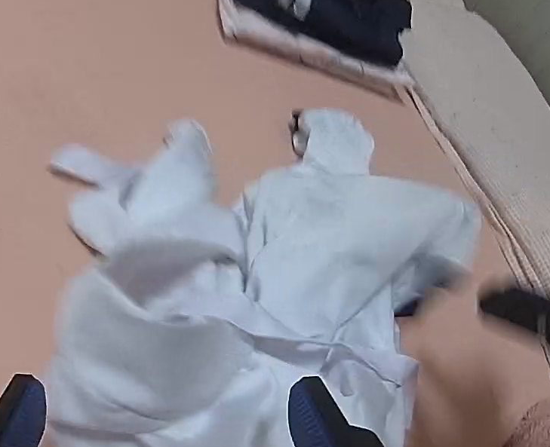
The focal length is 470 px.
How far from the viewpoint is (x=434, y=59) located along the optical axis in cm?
59.3

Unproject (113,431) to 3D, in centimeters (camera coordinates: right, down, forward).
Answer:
(-5.9, 8.0, 15.7)

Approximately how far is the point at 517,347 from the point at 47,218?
41.9 centimetres

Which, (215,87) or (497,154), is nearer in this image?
(215,87)

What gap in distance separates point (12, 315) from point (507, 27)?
991mm

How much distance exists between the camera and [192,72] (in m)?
0.343

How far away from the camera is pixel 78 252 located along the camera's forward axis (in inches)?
8.50

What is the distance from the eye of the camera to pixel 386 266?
24.9 centimetres

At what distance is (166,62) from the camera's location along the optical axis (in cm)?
33.4

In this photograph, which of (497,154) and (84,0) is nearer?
(84,0)

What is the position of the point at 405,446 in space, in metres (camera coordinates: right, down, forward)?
(0.090, 0.138, 0.265)

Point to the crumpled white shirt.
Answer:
[232, 319]

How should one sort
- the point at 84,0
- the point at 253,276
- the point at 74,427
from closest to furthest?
the point at 74,427 < the point at 253,276 < the point at 84,0

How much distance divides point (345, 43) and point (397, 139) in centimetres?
11.3

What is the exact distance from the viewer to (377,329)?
25.1 cm

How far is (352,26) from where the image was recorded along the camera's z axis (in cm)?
45.5

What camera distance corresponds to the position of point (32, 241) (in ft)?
0.670

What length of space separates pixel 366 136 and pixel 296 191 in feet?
0.459
